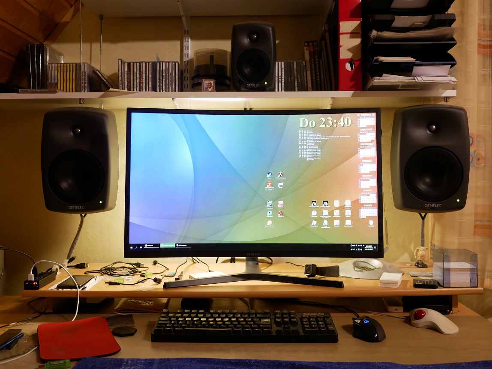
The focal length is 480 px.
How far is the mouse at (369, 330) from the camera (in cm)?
121.3
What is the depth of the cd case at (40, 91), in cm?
165.1
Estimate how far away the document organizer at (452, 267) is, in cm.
131.1
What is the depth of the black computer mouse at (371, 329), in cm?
121.3
